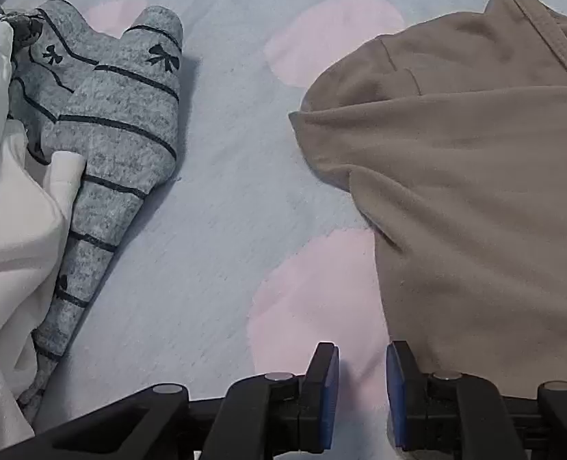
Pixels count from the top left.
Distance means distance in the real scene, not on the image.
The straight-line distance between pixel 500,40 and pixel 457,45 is 0.021 m.
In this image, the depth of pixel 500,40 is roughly 0.208 m.
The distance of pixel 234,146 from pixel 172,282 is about 0.069 m.
